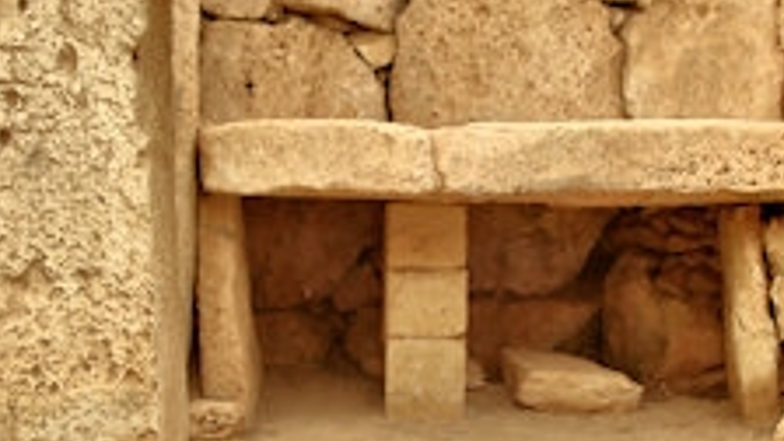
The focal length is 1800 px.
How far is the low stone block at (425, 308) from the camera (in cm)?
645.7
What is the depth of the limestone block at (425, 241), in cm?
642.2
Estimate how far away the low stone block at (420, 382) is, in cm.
646.9
